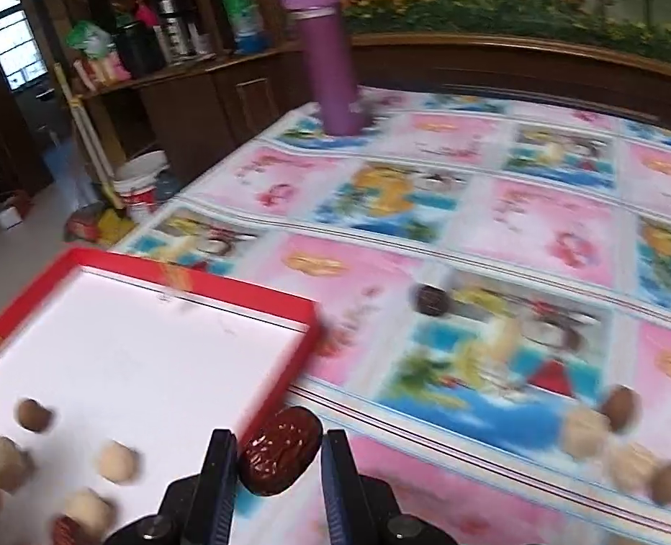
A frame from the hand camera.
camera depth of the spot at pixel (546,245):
32.4 cm
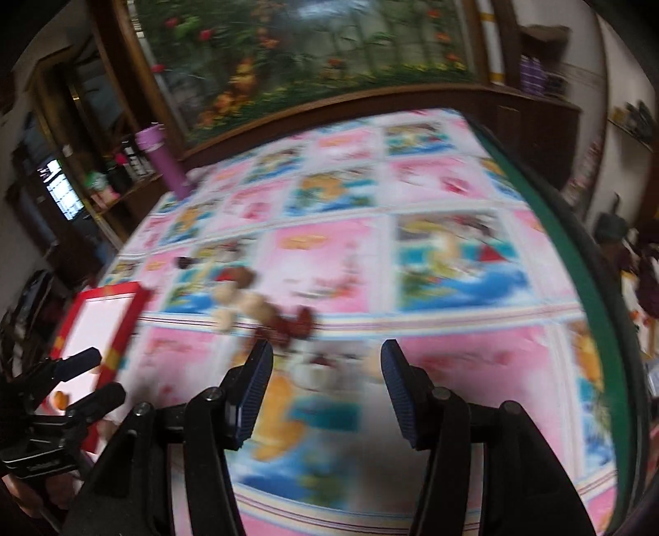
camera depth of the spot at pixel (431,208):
26.3 cm
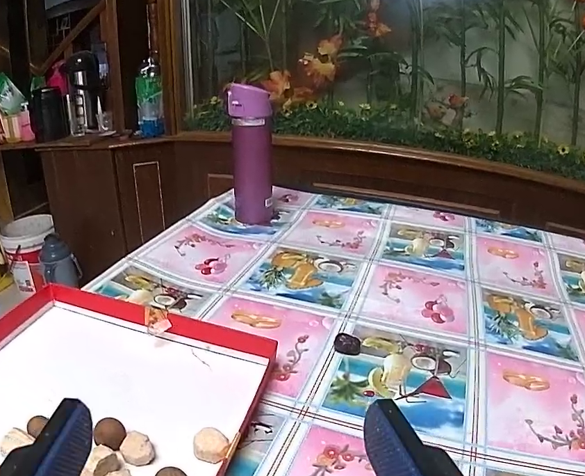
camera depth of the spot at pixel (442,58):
131.6 cm
